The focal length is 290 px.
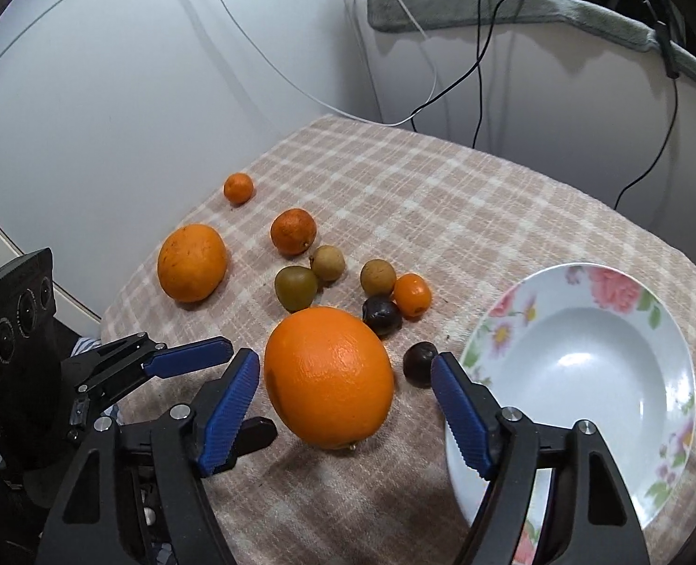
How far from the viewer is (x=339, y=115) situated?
1.520ft

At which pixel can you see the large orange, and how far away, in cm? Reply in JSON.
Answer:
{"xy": [329, 375], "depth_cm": 11.9}

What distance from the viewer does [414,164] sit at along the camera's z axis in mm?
281

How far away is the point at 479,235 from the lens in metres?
0.213

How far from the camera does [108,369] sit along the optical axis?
124 millimetres

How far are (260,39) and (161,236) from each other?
0.322 m

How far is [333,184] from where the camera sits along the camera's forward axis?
29.4 cm

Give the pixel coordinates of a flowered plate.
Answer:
(589, 358)

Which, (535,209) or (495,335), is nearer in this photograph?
(495,335)

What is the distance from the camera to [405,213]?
0.245m

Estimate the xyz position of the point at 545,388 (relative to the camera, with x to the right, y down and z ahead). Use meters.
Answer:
(0.117, 0.063, 0.132)

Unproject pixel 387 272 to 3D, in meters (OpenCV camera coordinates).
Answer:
(0.027, -0.006, 0.193)

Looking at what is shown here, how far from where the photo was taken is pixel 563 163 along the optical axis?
314 millimetres

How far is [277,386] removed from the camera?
12.6 cm

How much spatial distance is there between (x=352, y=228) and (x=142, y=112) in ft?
0.991

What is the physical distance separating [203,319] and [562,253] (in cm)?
30.9

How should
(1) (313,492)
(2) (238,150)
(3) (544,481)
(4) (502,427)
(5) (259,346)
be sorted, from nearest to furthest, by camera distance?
(4) (502,427), (3) (544,481), (1) (313,492), (5) (259,346), (2) (238,150)

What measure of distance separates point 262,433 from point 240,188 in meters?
0.283

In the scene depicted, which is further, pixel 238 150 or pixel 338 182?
pixel 238 150
